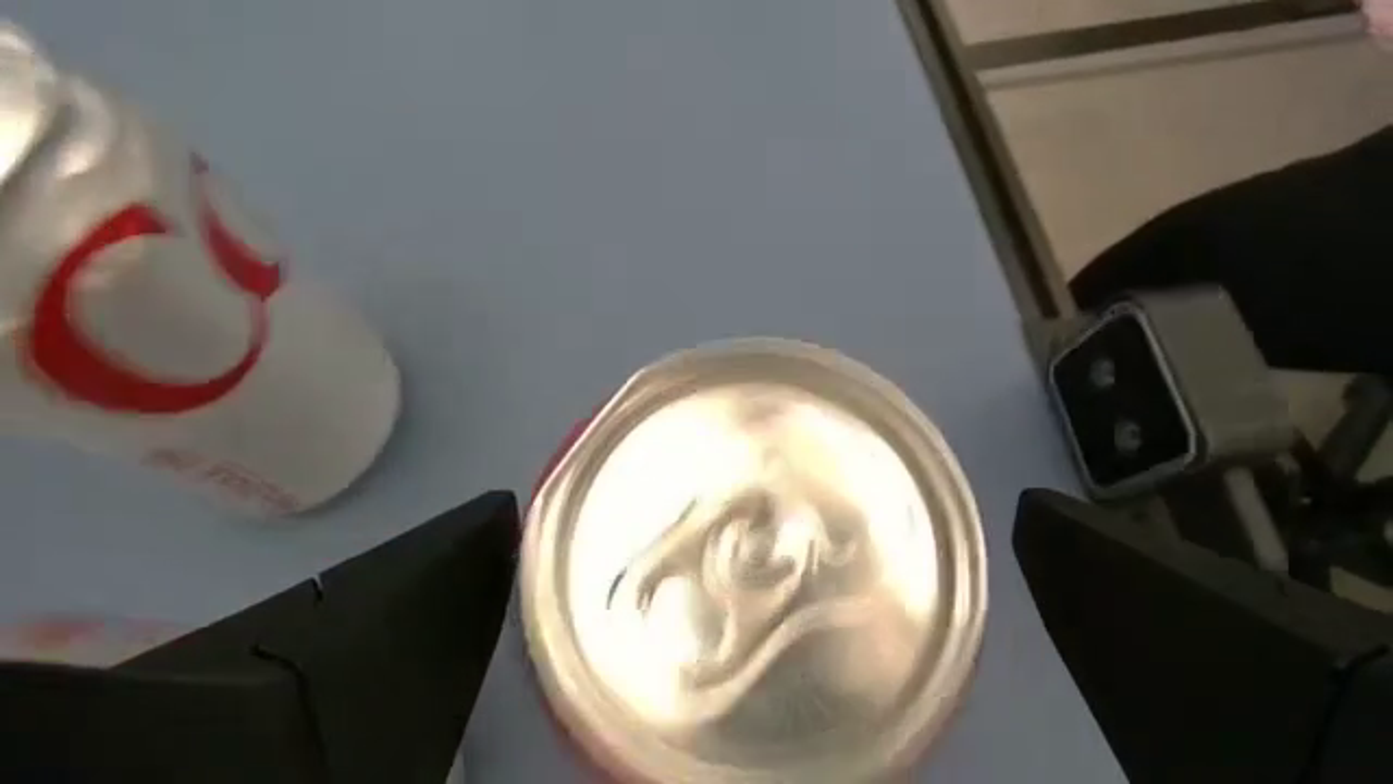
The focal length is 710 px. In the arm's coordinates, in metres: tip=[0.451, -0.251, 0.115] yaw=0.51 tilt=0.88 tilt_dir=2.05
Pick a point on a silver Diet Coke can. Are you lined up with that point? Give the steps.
Silver Diet Coke can: pixel (186, 360)
Going straight down, the gripper lands at: (767, 521)
Offset right in the image ≈ -0.111 m
Offset up in the image ≈ 0.037 m
Image right, in the arm's axes = (cos(yaw), sin(yaw)) = (cos(0.51), sin(0.51)) = (0.873, 0.488)
Image up, in the arm's axes = (-sin(yaw), cos(yaw)) = (-0.488, 0.873)
Move = offset right × image right + offset up × image up = -0.111 × (0.873, 0.488) + 0.037 × (-0.488, 0.873) = (-0.115, -0.022) m
New position = tip + move = (0.451, -0.251) + (-0.115, -0.022) = (0.336, -0.273) m
Distance to move = √((-0.115)² + (-0.022)²) = 0.117 m
Lined up (within 0.02 m)? 0.117 ≥ 0.02, so no
